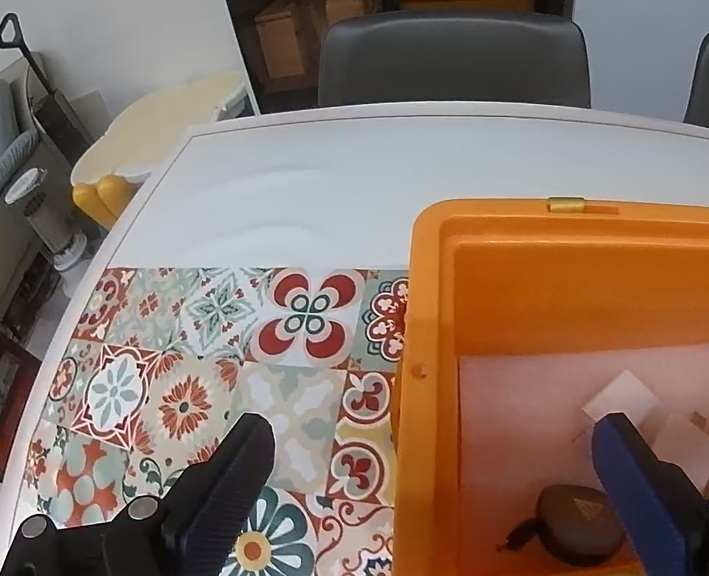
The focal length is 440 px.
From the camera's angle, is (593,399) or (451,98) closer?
(593,399)

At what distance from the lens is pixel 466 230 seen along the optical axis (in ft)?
0.713

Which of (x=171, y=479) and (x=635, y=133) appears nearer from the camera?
(x=171, y=479)

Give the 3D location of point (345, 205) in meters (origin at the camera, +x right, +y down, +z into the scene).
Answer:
(-0.011, -0.085, 0.455)

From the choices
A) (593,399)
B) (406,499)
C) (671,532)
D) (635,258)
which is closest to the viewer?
(671,532)

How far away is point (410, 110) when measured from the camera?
54.9 cm

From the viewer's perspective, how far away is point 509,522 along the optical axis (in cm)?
23.2

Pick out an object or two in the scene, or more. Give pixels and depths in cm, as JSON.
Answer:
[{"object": "white table", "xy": [332, 170], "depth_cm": 49.9}]

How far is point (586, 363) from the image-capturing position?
11.09 inches

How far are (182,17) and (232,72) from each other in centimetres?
29.6

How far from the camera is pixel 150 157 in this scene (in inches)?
45.28

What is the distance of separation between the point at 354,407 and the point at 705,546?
0.277 metres

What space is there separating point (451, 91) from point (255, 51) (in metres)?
0.803

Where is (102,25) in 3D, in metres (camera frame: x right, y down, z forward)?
(-1.042, -1.006, 1.284)

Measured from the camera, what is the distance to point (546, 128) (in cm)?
48.5

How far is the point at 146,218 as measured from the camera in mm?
527

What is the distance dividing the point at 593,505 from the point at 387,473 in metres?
0.139

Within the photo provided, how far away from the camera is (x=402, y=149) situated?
1.638 ft
